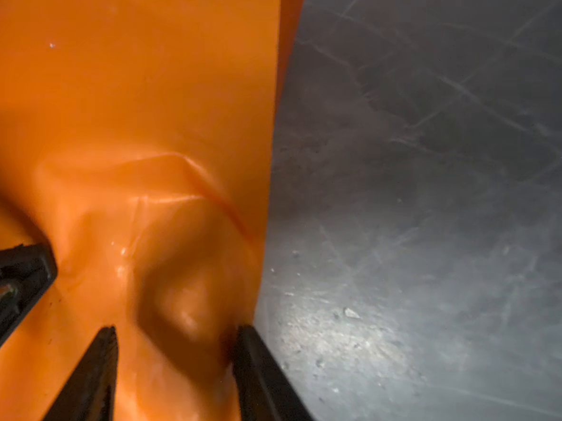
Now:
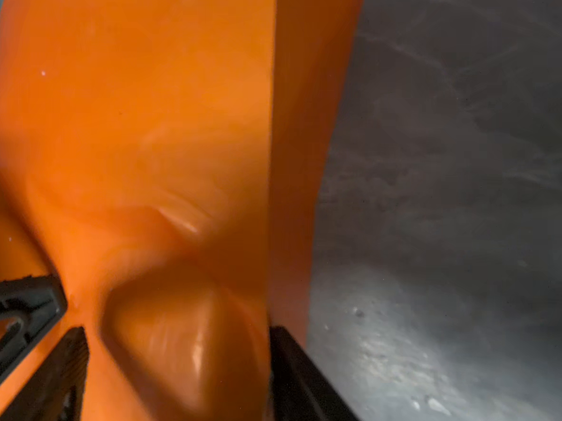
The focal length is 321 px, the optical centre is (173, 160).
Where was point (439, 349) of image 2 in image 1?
[351, 270]
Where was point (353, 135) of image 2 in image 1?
[288, 115]
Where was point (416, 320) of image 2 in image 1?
[335, 252]
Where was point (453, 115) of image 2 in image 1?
[355, 99]
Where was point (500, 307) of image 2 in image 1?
[387, 233]
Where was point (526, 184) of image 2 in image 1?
[400, 145]
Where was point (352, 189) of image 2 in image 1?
[288, 158]
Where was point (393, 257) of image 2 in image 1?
[319, 207]
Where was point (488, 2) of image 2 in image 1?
[375, 21]
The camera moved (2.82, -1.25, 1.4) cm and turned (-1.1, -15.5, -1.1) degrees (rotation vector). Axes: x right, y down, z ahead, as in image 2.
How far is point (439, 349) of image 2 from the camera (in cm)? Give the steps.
Match in image 1: (351, 270)
Lens distortion: small, but non-square pixels can throw off triangulation
Depth ~ 10.7 cm
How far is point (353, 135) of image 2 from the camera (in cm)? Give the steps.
Match in image 1: (288, 115)
Lens distortion: small
Corrected for the turn = (288, 115) rotated by (1.1, 15.5, 1.1) degrees = (401, 105)
Shift in x = 401 - 353 = 48 px
Pixels from centre = 401 - 173 = 228 px
Depth = (focal length * move right - pixels from centre * move ahead) / shift = (321 * 2.82 - 228 * 1.4) / 48 = (905.22 - 319.2) / 48 = 586.02 / 48 = 12.2 cm
